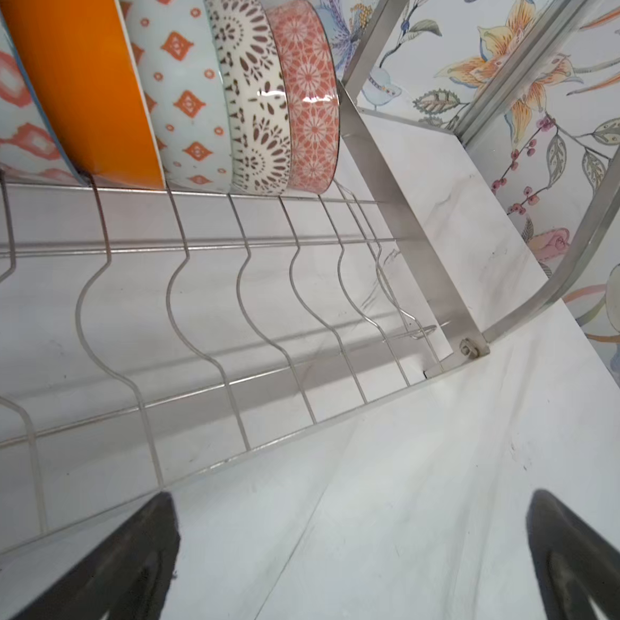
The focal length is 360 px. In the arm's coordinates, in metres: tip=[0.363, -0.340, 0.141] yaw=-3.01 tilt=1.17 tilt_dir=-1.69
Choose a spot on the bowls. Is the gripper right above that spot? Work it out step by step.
Bowls: pixel (87, 93)
Spot straight below the gripper: (231, 550)
Offset right in the image ≈ -0.115 m
Offset up in the image ≈ 0.143 m
Image right, in the arm's axes = (cos(yaw), sin(yaw)) = (cos(-3.01), sin(-3.01)) = (-0.991, -0.131)
Image up, in the arm's axes = (-sin(yaw), cos(yaw)) = (0.131, -0.991)
Move = offset right × image right + offset up × image up = -0.115 × (-0.991, -0.131) + 0.143 × (0.131, -0.991) = (0.133, -0.127) m
New position = tip + move = (0.363, -0.340) + (0.133, -0.127) = (0.496, -0.467) m
Length of the move = √(0.133² + (-0.127)²) = 0.184 m
Lined up (within 0.02 m)? 0.184 ≥ 0.02, so no
